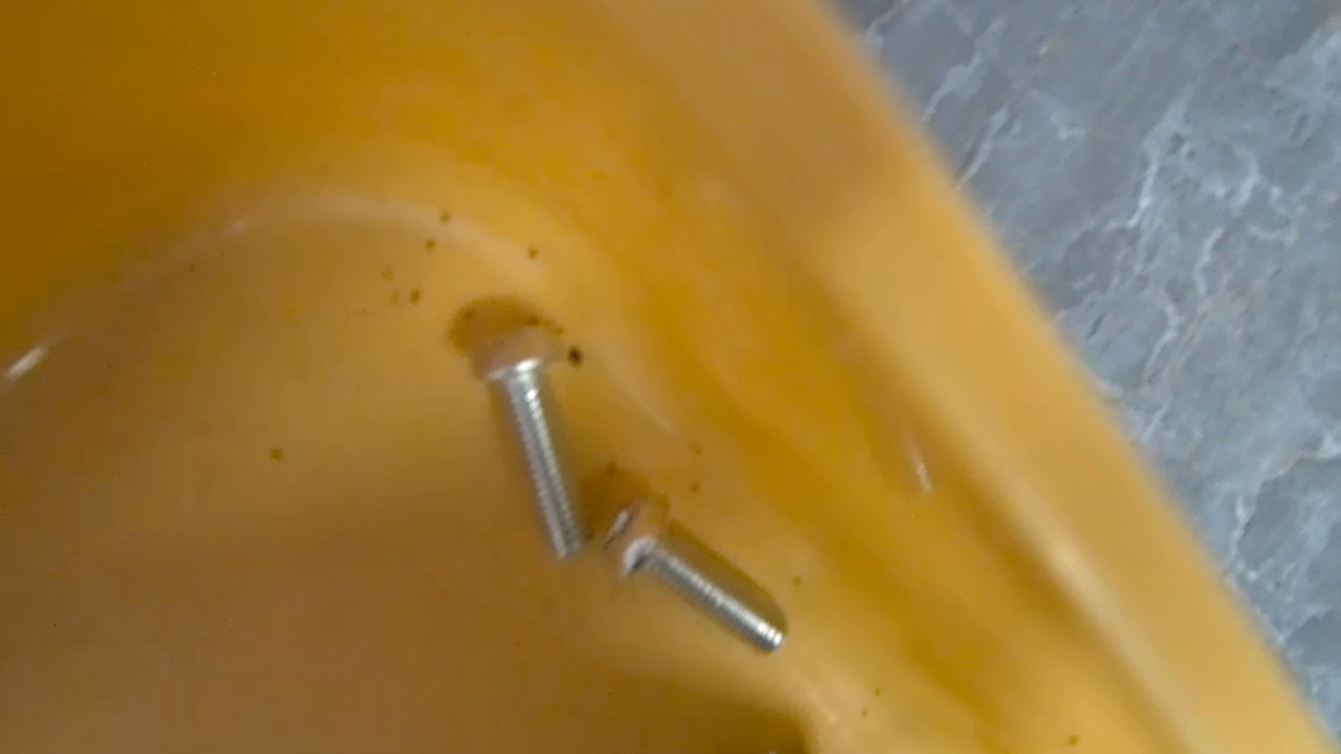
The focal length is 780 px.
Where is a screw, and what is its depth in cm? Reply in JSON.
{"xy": [647, 542], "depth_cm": 8.7}
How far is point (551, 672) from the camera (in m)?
0.089
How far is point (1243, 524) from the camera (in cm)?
10.9
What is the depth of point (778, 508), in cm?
9.2
